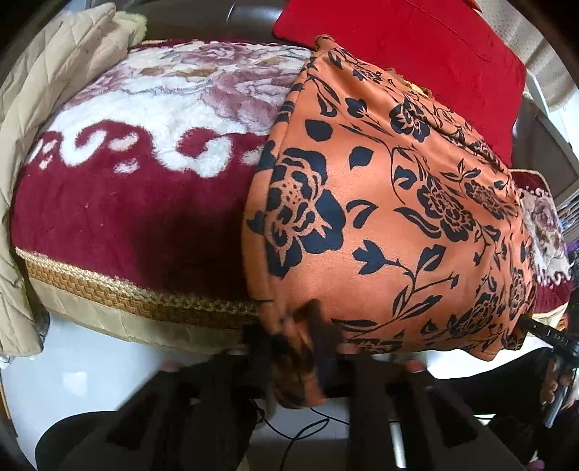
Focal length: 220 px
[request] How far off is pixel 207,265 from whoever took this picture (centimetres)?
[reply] 10.7 cm
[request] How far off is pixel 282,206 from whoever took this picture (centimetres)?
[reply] 10.0 cm
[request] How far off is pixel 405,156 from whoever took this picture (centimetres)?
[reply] 14.1 cm
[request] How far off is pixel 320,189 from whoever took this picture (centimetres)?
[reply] 11.0 cm
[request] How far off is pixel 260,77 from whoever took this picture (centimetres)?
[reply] 17.4 cm
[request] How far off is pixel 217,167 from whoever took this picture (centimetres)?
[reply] 12.2 cm
